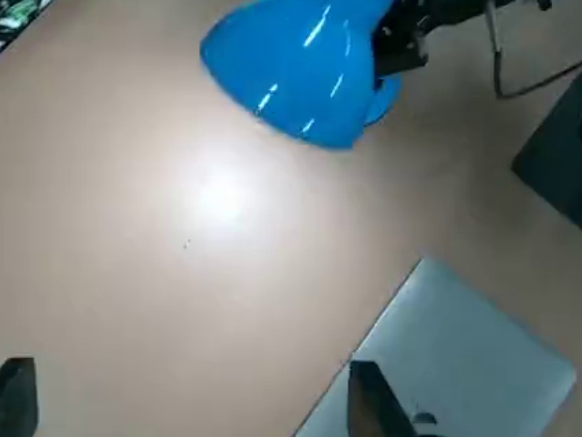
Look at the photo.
I want to touch the untouched lampshade near (x=310, y=47). How should I move, in my own frame?
Right 5.2 centimetres, up 11.3 centimetres, forward 14.4 centimetres
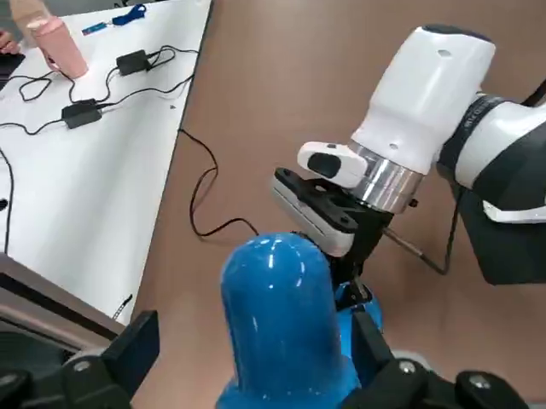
I want to touch the blue lampshade near (x=282, y=315). How should I move, in my own frame?
Right 1.2 centimetres, up 0.6 centimetres, back 1.1 centimetres
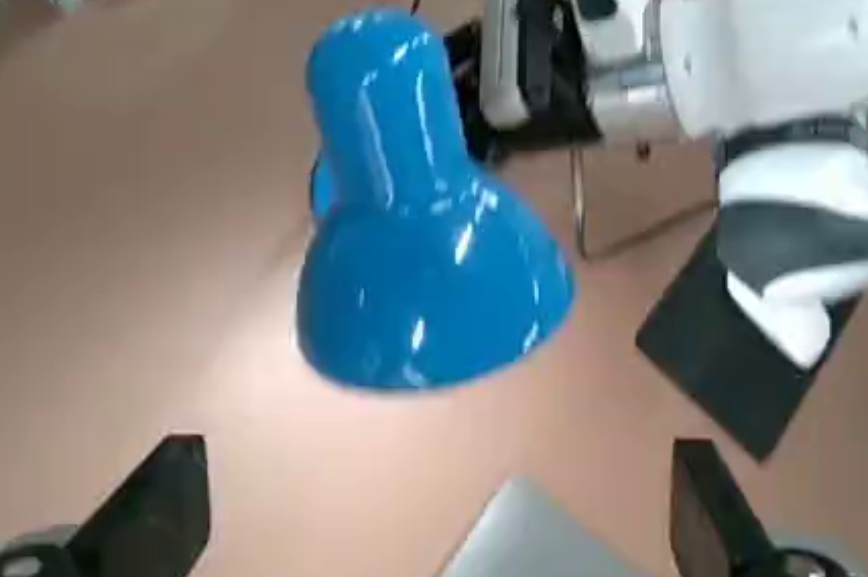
I want to touch the lampshade near (x=421, y=242). How should I move, in my own frame?
Left 1.6 centimetres, up 2.0 centimetres, forward 11.5 centimetres
